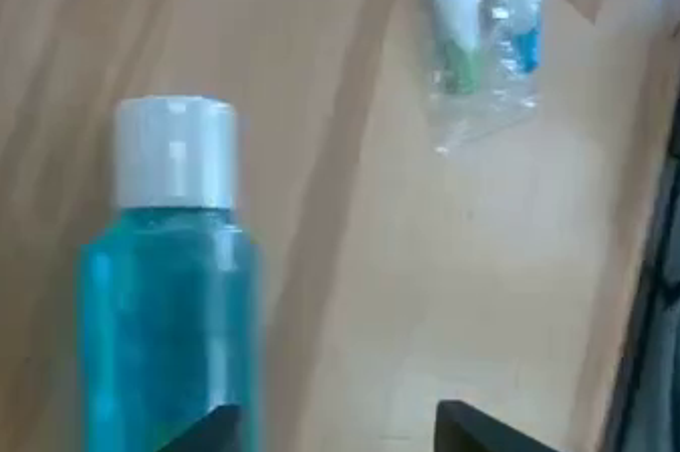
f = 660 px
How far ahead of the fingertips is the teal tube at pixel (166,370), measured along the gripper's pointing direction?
0.9 cm
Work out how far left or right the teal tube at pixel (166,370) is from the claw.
3.2 cm to the left
